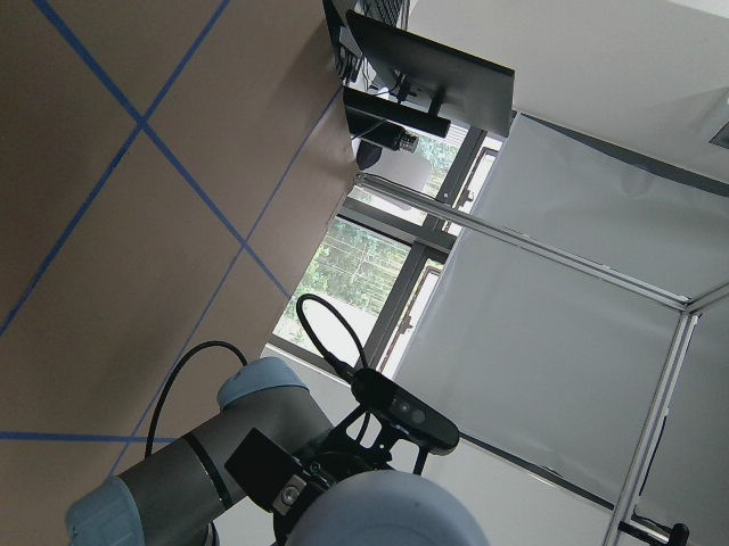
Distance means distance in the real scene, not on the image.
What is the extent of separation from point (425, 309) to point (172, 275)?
1.88m

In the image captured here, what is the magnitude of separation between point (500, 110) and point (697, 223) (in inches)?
83.56

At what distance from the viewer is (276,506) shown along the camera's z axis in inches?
12.27

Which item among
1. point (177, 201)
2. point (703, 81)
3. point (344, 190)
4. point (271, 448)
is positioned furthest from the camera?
point (703, 81)

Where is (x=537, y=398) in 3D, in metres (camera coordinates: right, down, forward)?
(0.807, 0.578, 2.474)

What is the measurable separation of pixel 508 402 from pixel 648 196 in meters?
1.28

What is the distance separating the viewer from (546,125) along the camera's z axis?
2809mm

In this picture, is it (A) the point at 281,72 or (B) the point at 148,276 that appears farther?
(A) the point at 281,72

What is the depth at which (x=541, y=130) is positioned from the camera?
2.80m

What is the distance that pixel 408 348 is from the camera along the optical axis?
2564 millimetres

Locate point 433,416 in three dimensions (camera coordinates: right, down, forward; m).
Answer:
(0.052, 0.106, 0.396)

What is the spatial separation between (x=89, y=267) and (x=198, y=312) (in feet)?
1.04

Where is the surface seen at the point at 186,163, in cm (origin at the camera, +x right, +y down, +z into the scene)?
(-24.9, -15.7, 73.9)

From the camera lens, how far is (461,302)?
8.498 feet

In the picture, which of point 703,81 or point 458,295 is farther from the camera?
point 458,295

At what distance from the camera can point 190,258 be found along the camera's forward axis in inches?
33.65

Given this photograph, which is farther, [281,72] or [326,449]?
[281,72]

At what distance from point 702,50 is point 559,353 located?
1.37 meters

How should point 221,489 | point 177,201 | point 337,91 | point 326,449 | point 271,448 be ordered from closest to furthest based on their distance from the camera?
point 271,448 → point 326,449 → point 221,489 → point 177,201 → point 337,91

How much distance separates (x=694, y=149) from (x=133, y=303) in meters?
2.67

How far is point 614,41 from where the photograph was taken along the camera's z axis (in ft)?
6.93

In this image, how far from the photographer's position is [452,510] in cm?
27.1

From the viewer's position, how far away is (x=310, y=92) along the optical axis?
993 mm
